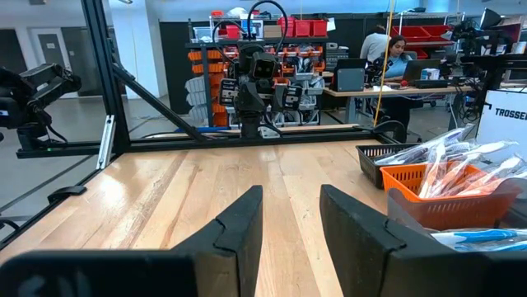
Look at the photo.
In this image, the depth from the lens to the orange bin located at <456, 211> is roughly thirty-six centimetres.
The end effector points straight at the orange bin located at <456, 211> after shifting twenty-five centimetres to the right and fifteen centimetres down.
